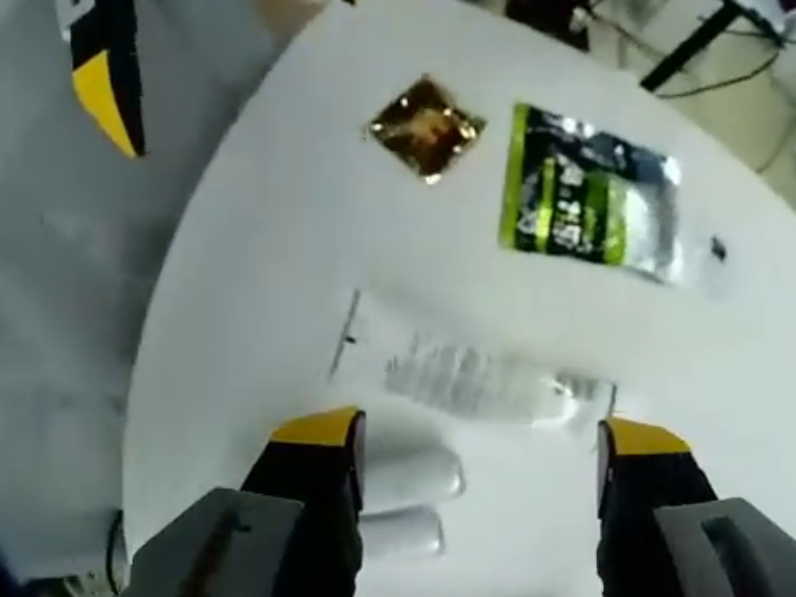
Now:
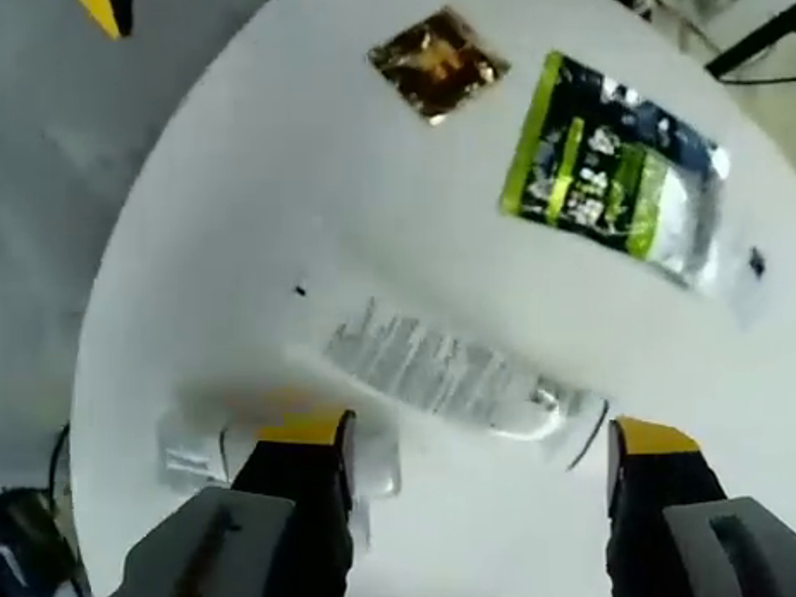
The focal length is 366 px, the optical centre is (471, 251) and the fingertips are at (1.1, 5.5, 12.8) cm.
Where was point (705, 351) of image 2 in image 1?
[687, 332]
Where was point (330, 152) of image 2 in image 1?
[349, 217]
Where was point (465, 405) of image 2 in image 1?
[505, 409]
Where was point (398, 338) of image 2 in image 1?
[442, 363]
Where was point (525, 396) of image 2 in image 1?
[550, 393]
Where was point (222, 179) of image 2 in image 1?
[253, 250]
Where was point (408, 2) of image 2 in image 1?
[389, 74]
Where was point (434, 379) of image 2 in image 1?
[477, 391]
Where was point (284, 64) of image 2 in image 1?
[290, 142]
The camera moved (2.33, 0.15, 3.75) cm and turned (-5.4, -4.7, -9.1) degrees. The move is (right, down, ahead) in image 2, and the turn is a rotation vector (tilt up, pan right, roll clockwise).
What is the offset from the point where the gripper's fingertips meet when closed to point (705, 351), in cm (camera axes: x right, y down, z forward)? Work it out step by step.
Same point in image 1: (687, 332)
Lens distortion: too large to triangulate
Estimated depth: about 20.6 cm
Right of the camera: about 16.0 cm
Down from the camera: about 6.9 cm
Offset = (right, down, depth) - fingertips = (16.0, 6.9, 20.6) - (1.1, 5.5, 12.8) = (14.9, 1.4, 7.8) cm
Would closing now pinch that exact spot? no
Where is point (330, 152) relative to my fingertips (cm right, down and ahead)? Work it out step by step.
Same point in image 1: (349, 217)
Lens distortion: too large to triangulate
Estimated depth: about 16.9 cm
Right of the camera: about -7.0 cm
Down from the camera: about -5.0 cm
Offset = (right, down, depth) - fingertips = (-7.0, -5.0, 16.9) - (1.1, 5.5, 12.8) = (-8.1, -10.5, 4.1) cm
Would closing now pinch that exact spot? no
